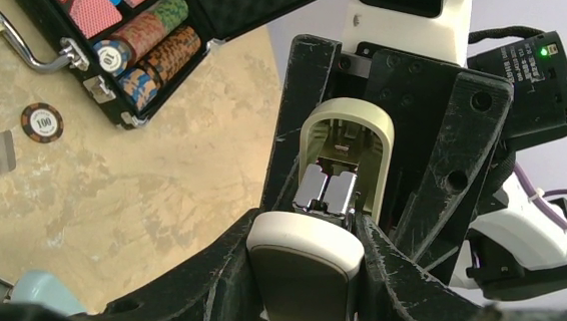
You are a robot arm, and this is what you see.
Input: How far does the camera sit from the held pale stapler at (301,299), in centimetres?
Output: 12.1
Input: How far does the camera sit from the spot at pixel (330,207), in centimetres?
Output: 12.3
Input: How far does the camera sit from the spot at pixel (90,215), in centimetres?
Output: 47.2
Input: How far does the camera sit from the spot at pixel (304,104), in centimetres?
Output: 18.4
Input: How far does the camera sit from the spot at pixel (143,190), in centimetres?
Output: 54.0
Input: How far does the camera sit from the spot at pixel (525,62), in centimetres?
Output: 23.4
